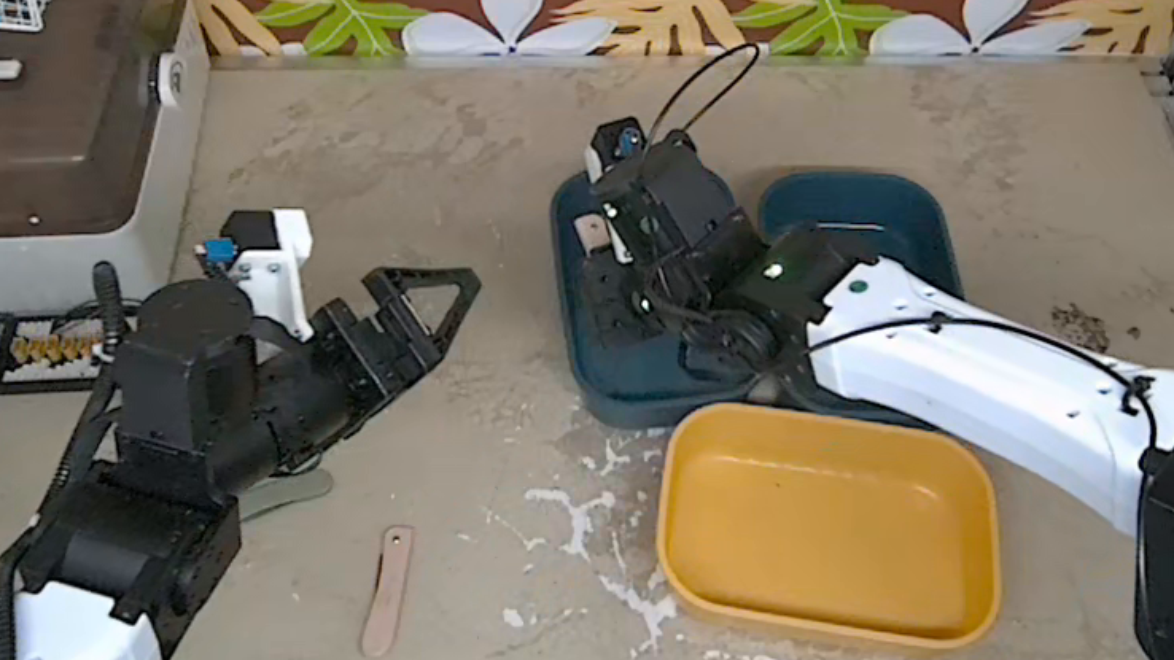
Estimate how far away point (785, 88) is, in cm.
121.8
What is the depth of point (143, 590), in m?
0.531
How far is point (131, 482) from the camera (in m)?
0.588
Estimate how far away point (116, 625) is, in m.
0.517
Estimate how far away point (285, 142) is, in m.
1.169
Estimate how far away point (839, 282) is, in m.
0.609
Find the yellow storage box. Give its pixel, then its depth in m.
(867, 531), 0.899 m
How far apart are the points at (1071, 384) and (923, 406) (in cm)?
7.4
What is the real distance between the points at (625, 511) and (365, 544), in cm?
20.4
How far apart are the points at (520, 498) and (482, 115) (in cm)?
41.9
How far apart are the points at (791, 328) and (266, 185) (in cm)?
67.6
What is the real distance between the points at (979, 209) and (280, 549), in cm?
69.8
